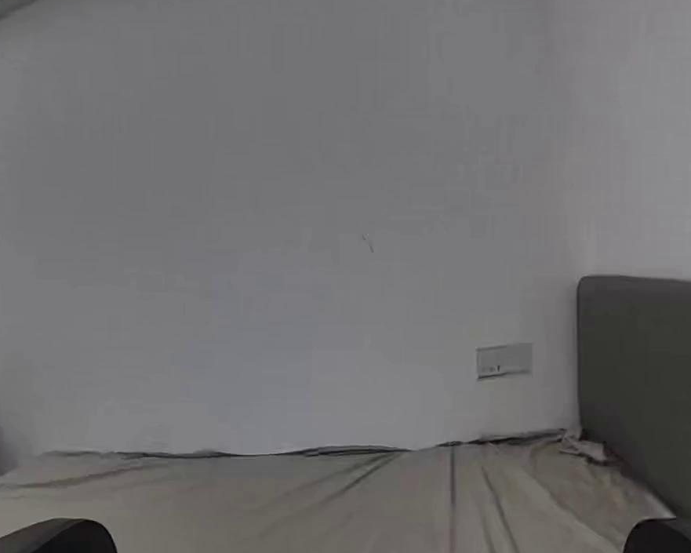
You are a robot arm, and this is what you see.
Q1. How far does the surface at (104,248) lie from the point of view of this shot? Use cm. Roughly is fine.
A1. 137 cm

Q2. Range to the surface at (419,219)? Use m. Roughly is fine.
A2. 1.30 m

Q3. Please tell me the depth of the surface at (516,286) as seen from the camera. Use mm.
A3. 1292 mm

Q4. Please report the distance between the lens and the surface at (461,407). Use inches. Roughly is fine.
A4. 52 in

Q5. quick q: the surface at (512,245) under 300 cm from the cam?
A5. Yes

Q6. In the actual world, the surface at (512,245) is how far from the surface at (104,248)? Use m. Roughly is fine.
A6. 1.31 m

